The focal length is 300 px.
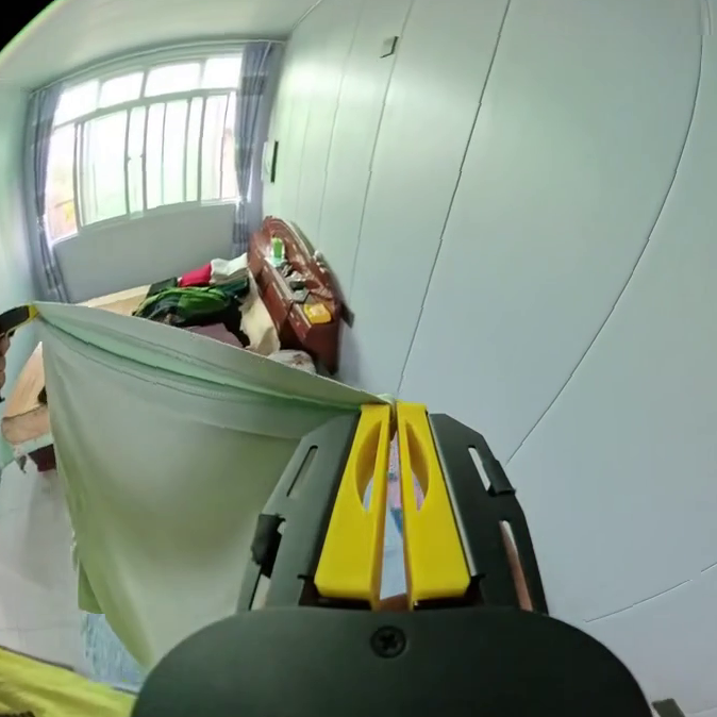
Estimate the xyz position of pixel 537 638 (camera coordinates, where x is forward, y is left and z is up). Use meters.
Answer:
(0.031, -0.032, -0.049)

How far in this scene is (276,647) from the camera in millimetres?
36

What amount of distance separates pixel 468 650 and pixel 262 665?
1.49 inches

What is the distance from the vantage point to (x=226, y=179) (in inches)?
125.52

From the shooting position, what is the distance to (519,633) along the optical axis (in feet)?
0.11

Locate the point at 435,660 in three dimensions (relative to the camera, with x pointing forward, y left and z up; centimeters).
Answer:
(3.2, -1.2, -5.0)

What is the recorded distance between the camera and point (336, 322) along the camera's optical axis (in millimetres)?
1777

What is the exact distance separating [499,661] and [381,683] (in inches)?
0.84

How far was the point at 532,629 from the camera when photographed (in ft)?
0.11

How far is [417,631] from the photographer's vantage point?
3.7 cm

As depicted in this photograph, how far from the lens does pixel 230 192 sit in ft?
10.77

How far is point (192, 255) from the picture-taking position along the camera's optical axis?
319.0cm

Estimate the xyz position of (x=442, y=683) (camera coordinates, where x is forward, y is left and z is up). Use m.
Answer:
(0.028, -0.012, -0.052)

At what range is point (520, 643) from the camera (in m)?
0.03
